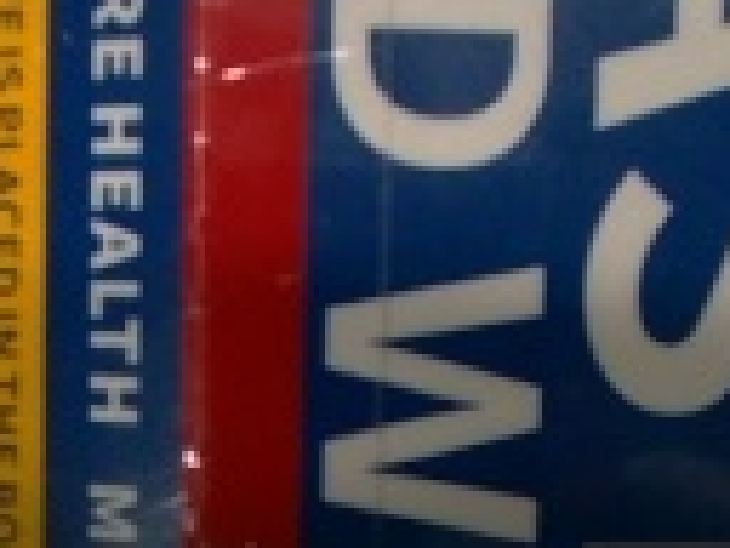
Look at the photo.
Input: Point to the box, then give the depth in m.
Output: (527,362), 0.050 m
